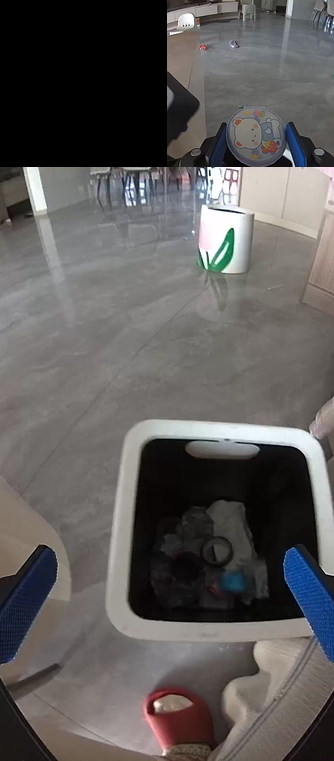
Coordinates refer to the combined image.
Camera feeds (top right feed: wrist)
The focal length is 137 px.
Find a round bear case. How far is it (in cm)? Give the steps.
Pixel: (255, 138)
Endpoints: (226, 135), (286, 138)
Size in the image = sqrt((286 - 226)**2 + (138 - 135)**2) = 60 px
Actual size ~ 4.9 cm
Distance = focal length * actual size / size in the image = 137 * 4.9 / 60 = 11.2 cm
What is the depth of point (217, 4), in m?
2.33
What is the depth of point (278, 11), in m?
4.33
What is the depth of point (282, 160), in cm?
34.5
